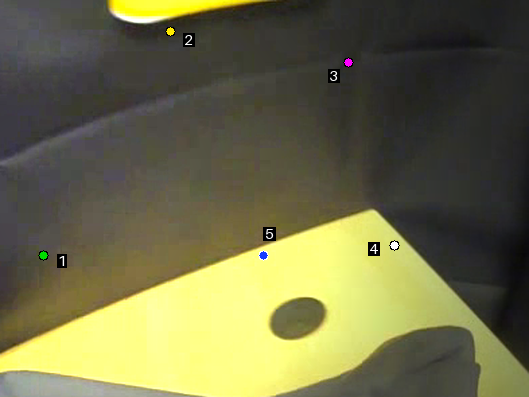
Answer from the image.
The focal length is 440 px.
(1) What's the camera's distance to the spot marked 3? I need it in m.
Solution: 0.312 m.
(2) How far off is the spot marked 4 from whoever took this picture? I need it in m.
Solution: 0.286 m.
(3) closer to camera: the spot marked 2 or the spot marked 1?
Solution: The spot marked 2.
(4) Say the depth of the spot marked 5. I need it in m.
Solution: 0.324 m.
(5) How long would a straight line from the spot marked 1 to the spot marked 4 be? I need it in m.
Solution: 0.295 m.
